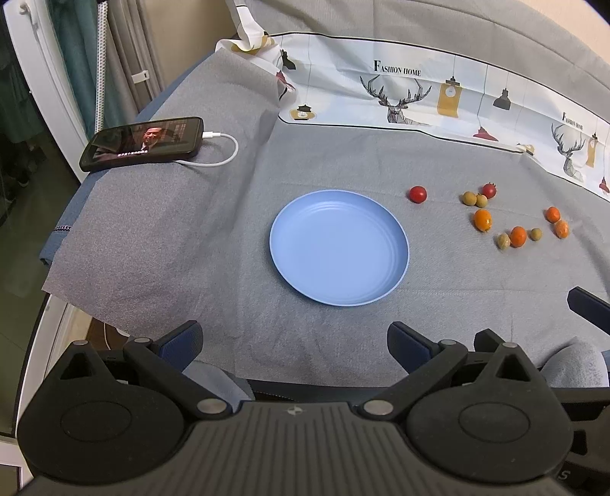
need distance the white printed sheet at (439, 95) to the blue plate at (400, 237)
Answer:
479 millimetres
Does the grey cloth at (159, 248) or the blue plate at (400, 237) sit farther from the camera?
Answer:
the blue plate
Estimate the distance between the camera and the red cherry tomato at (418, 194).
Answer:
448 millimetres
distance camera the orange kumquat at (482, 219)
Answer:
413 millimetres
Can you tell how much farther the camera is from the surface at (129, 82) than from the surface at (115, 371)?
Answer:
537 millimetres
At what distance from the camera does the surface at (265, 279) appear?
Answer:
372 millimetres
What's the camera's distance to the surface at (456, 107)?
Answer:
590 millimetres
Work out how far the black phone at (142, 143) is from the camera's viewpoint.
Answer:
281 millimetres
